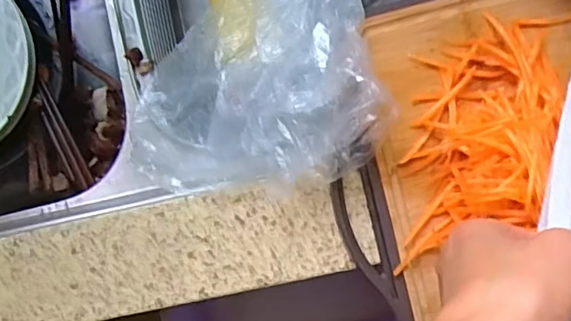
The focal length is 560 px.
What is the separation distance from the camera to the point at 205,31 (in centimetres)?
54.4

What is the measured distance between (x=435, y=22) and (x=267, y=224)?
0.202m

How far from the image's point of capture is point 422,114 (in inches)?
17.80

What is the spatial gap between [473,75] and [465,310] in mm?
236

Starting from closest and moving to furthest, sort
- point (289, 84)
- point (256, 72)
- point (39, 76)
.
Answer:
point (289, 84) → point (256, 72) → point (39, 76)

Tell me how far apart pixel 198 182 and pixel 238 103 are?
3.17 inches

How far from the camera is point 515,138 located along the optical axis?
417 mm

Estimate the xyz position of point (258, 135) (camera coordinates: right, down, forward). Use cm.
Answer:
(-2.2, -1.9, 44.4)

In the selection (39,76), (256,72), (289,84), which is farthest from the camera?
(39,76)

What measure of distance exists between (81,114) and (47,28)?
11.1 centimetres

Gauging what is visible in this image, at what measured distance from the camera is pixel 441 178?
17.75 inches

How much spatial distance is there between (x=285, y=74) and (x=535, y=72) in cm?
18.2

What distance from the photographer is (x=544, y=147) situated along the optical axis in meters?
0.410

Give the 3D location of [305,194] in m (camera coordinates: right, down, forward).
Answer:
(0.015, 0.028, 0.465)

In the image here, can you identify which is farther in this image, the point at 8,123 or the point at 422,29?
the point at 8,123

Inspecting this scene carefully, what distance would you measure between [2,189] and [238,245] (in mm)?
365

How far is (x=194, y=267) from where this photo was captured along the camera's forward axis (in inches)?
18.05

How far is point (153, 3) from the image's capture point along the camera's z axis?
0.546 m

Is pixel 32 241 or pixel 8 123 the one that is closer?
pixel 32 241

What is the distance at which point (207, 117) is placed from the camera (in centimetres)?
50.6

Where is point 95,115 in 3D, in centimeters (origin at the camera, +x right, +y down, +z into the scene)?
(-22.3, -5.3, 64.2)

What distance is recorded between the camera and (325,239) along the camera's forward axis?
1.528ft

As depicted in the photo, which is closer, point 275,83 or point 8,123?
point 275,83
